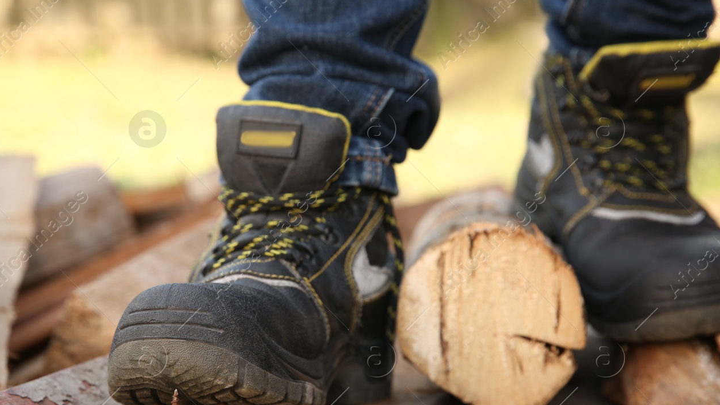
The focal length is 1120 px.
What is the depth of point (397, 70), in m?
0.704
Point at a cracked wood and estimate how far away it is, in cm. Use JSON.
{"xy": [489, 306], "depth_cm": 66.0}
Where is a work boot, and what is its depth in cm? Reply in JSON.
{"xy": [274, 280], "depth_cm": 63.8}
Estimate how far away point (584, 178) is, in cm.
75.2
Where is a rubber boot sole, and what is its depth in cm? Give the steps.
Location: (201, 379)
Edges: (110, 366), (326, 397)
Size in the image = √((326 - 110)² + (397 - 366)²) = 218 px
Actual size ≈ 11.2 cm
Depth = focal length · actual size / size in the image = 1120 · 11.2 / 218 = 57.5 cm
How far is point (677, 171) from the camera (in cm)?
74.2
